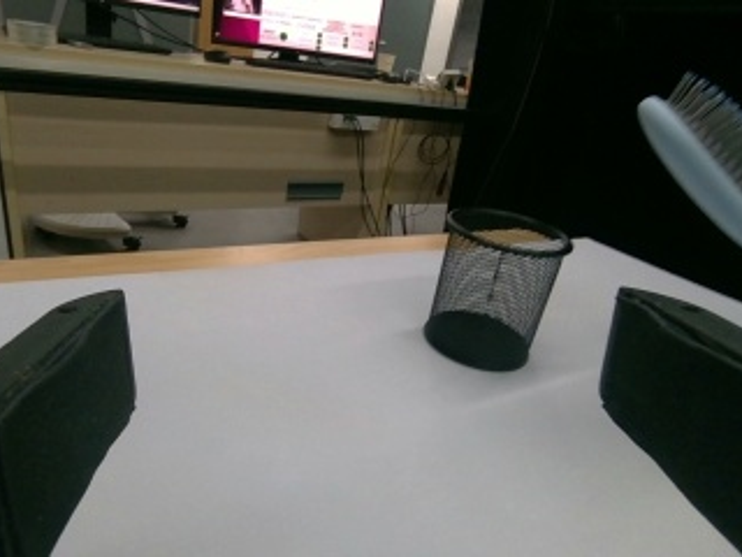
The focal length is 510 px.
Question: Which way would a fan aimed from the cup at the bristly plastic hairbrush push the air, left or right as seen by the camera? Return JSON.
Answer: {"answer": "right"}

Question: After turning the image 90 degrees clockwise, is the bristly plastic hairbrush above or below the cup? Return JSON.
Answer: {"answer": "below"}

